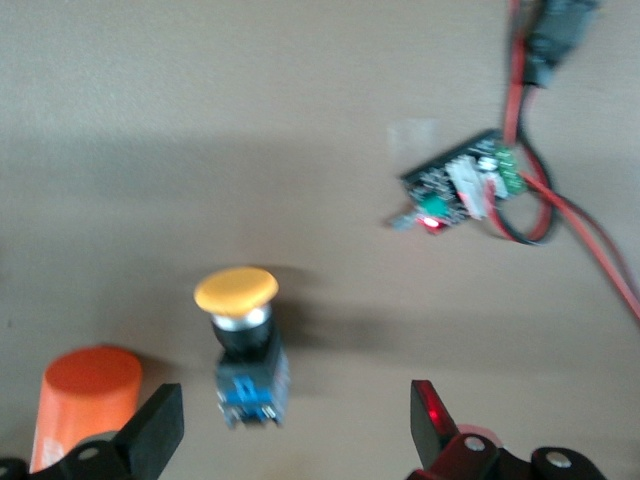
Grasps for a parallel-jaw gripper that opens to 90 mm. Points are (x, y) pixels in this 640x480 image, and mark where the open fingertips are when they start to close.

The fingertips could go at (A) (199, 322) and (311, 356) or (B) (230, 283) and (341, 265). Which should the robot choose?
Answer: A

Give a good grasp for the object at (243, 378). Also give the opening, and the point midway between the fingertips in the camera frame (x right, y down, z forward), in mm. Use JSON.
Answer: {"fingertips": [[210, 338], [299, 337]], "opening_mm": 50, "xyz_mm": [-38, 52, 213]}

